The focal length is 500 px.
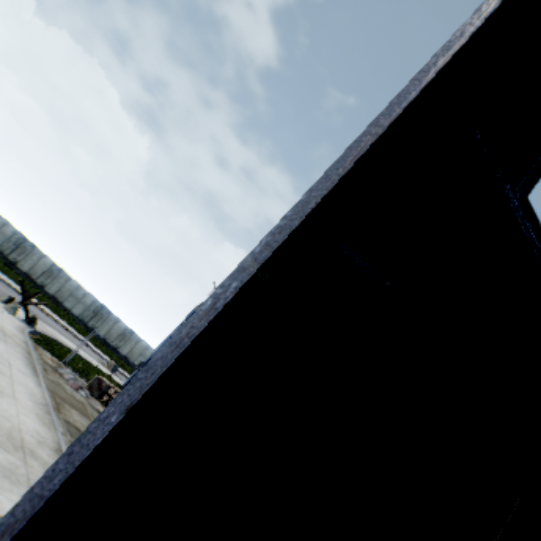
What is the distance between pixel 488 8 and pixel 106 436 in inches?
131

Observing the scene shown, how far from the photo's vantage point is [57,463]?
231 centimetres

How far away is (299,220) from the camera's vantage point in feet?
8.45

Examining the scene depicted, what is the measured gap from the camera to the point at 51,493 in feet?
7.06

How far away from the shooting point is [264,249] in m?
2.59

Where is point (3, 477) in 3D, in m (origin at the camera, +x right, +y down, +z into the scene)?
(-4.64, 3.62, 9.17)

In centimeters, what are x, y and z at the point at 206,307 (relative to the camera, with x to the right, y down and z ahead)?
(-31, 18, 252)

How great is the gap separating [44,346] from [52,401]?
993cm

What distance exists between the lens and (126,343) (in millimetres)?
61418

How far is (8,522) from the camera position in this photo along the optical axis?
2.20m

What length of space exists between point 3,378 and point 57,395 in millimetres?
3597

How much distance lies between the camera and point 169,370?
7.60 ft

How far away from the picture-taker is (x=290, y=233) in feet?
8.32

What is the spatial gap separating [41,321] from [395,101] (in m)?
35.0

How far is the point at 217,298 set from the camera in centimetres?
252

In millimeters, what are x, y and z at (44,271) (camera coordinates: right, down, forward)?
(-24345, 22, 56256)
